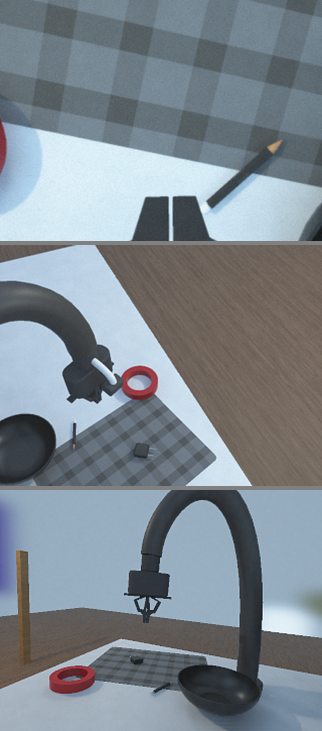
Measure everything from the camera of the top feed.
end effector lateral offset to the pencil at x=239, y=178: Right: 0.054 metres
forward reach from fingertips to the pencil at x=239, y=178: 0.161 metres
